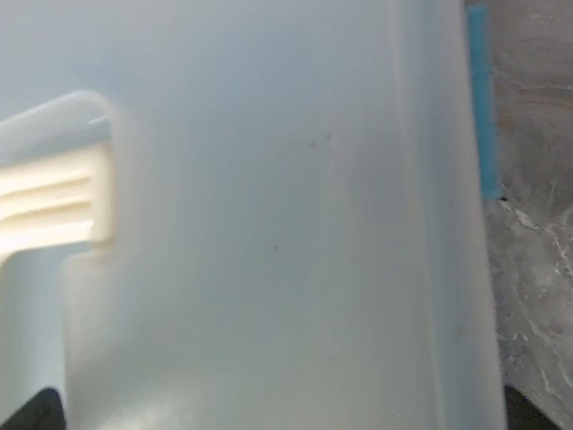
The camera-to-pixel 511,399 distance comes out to 0.10 meters.
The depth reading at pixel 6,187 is 0.09 meters.
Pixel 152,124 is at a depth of 0.09 meters.
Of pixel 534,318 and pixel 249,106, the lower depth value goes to pixel 249,106.
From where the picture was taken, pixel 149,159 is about 0.09 meters away.
